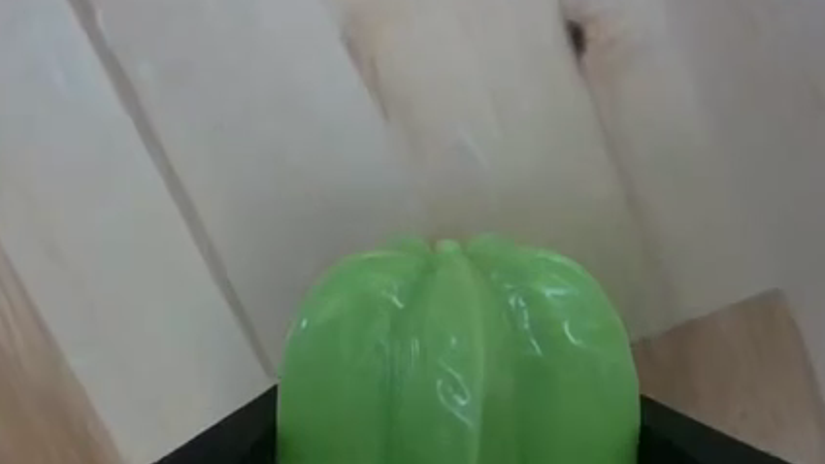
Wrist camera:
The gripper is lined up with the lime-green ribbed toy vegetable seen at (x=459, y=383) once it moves 0.0 inches to the right and 0.7 inches up.
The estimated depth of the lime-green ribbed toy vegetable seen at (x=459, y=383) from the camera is 3.2 inches.
